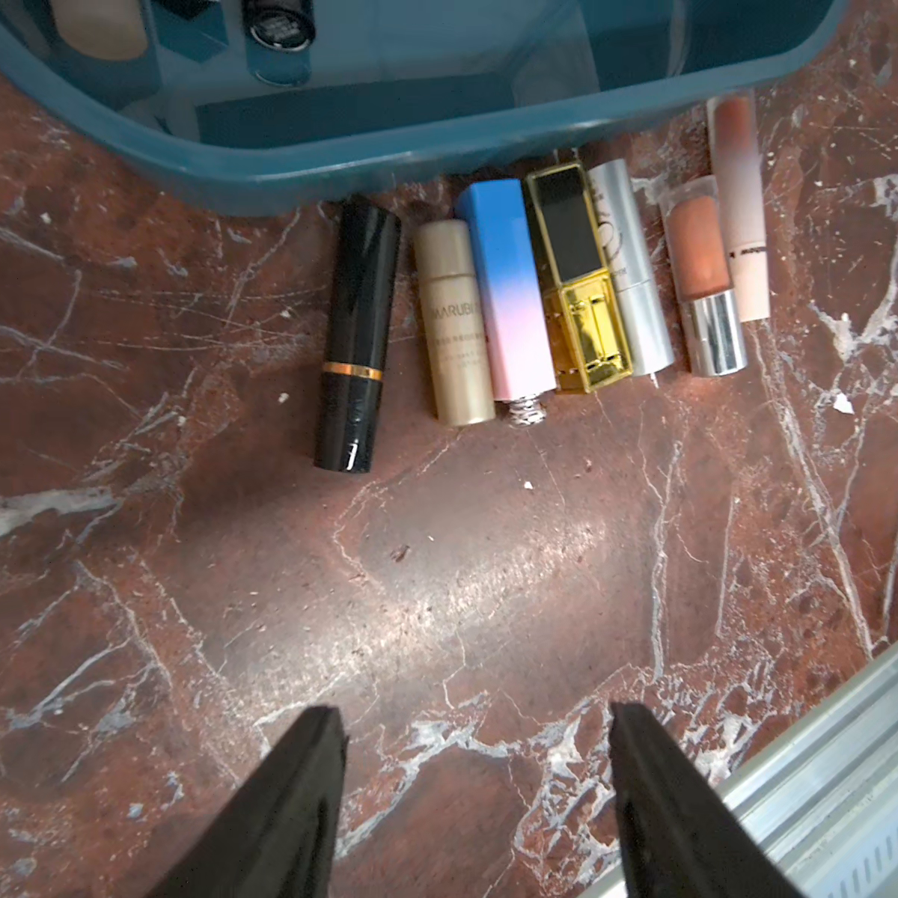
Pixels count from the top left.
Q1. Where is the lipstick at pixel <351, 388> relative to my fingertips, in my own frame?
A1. 3.9 cm left, 3.2 cm up, 8.7 cm forward

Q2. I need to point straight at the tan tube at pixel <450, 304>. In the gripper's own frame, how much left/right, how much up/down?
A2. 0.8 cm left, 5.1 cm up

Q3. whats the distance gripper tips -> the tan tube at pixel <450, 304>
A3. 12.1 cm

